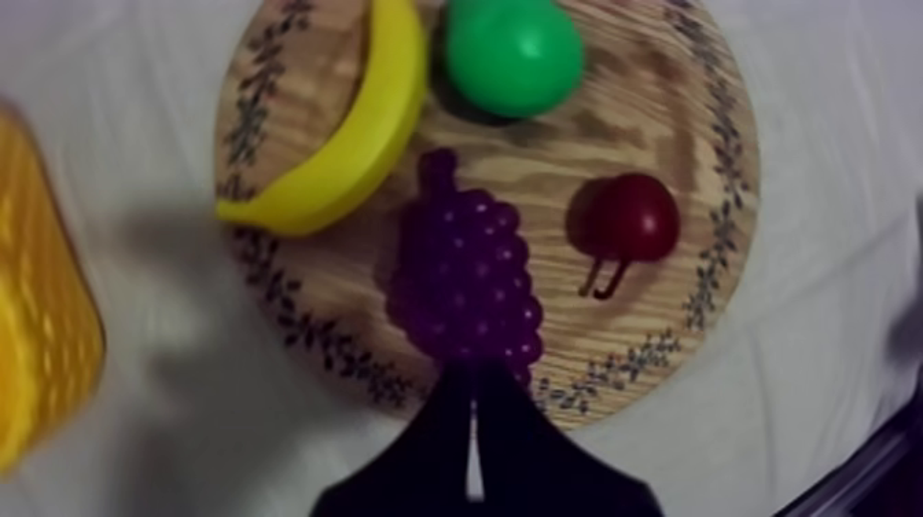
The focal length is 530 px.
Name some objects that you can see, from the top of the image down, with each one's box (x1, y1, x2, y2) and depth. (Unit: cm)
round wooden plate: [216, 0, 758, 429]; 29.8 cm
yellow toy banana: [217, 0, 427, 236]; 24.3 cm
green toy fruit: [446, 0, 585, 118]; 23.0 cm
yellow plastic basket: [0, 107, 103, 473]; 18.1 cm
purple toy grapes: [390, 148, 544, 384]; 24.0 cm
red toy cherry: [580, 173, 680, 300]; 25.7 cm

